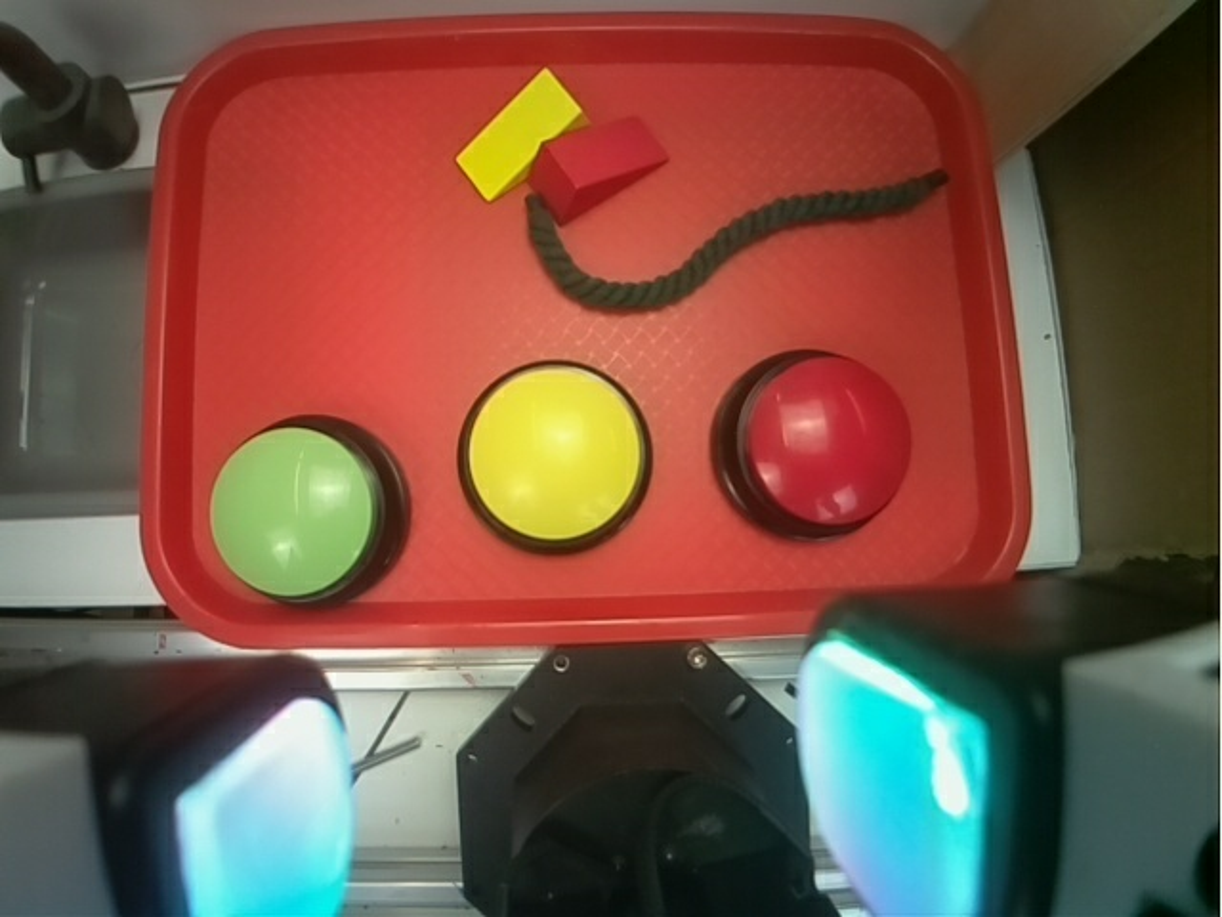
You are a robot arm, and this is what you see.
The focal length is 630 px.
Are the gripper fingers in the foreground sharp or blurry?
Blurry
What does the yellow button at pixel [552, 453] measure across? Give it in centimetres. Return JSON.
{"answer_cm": 7.8}
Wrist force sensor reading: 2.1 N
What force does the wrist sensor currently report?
2.1 N
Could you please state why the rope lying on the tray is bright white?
The rope is dark, not white.
What does the red block at pixel [596, 165] measure across? Give it in centimetres. Return JSON.
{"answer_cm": 3.4}
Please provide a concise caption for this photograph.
Domed buttons, blocks and rope on a tray
